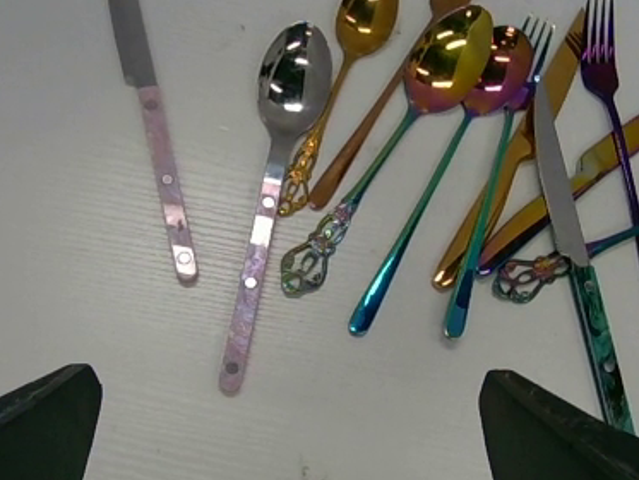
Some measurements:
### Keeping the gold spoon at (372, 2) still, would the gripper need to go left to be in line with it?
No

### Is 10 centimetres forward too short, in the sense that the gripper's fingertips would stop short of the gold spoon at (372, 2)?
Yes

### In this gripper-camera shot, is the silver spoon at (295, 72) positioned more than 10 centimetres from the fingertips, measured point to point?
Yes

